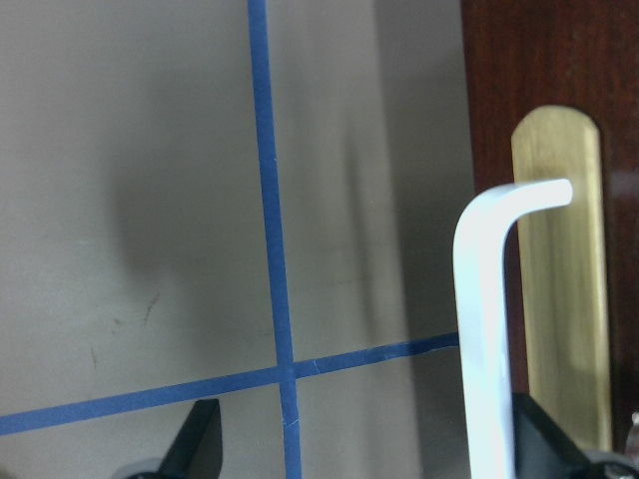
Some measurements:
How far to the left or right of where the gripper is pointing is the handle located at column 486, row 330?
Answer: right: 0.033 meters
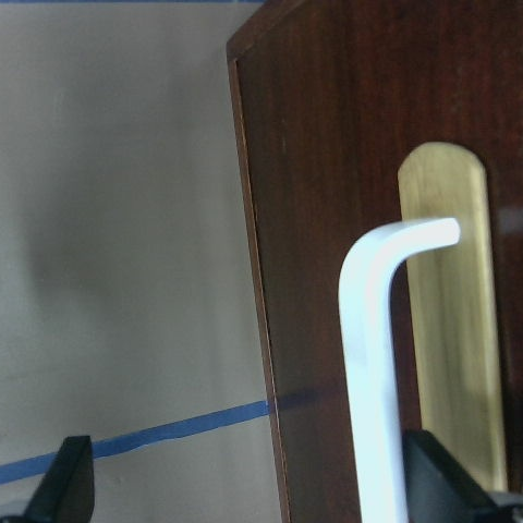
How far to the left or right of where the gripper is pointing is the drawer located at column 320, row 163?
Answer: right: 0.035 meters
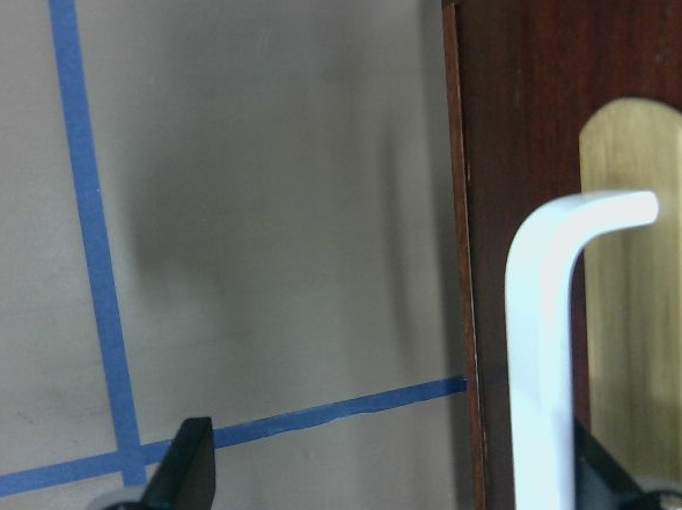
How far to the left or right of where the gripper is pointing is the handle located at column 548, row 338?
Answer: right: 0.042 meters
